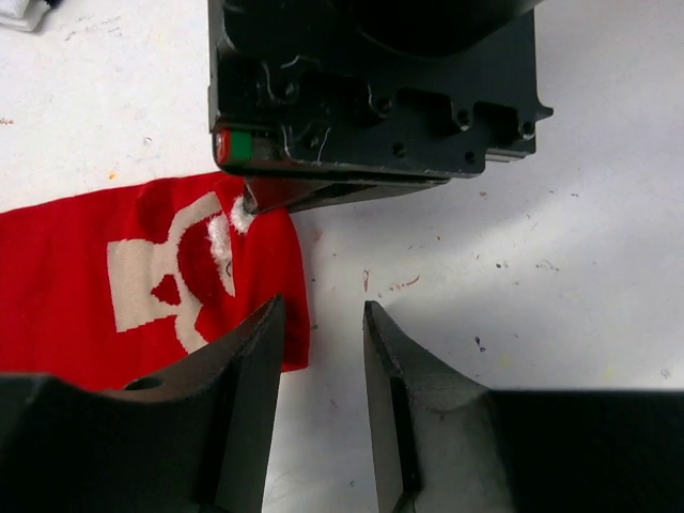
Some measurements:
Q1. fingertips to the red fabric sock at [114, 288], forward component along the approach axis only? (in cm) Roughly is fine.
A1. 1

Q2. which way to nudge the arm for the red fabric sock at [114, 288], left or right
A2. left

